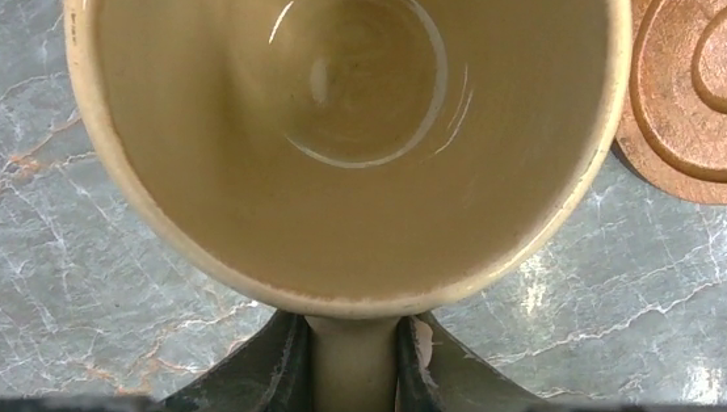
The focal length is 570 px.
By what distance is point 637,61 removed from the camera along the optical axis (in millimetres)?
198

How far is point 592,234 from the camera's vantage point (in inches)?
8.99

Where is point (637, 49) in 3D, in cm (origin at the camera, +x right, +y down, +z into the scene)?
(9.5, -5.4, 19.7)

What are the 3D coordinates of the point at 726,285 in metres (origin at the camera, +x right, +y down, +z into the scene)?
(0.155, 0.034, 0.241)

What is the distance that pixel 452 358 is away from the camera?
0.09 m

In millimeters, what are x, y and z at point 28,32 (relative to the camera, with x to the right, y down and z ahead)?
(-112, -58, 190)

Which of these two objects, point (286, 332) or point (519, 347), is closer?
point (286, 332)

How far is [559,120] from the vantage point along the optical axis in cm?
9.5

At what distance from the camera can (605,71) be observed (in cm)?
8.5

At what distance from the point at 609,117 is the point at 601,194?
0.15m

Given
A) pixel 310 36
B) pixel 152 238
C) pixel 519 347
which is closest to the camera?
pixel 310 36

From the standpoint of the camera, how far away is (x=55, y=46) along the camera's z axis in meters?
0.19

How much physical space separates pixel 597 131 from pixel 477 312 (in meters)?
0.16

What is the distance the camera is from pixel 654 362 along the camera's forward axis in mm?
250

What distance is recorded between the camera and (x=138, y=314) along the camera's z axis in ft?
0.74

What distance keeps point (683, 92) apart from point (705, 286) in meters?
0.09

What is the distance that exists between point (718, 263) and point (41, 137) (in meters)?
0.27

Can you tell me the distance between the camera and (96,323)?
224mm

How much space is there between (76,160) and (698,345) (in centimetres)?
26.8

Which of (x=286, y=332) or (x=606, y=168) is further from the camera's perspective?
(x=606, y=168)

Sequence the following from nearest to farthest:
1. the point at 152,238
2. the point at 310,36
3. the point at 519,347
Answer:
the point at 310,36 < the point at 152,238 < the point at 519,347

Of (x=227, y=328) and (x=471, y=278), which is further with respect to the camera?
(x=227, y=328)

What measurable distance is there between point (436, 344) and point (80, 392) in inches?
7.72
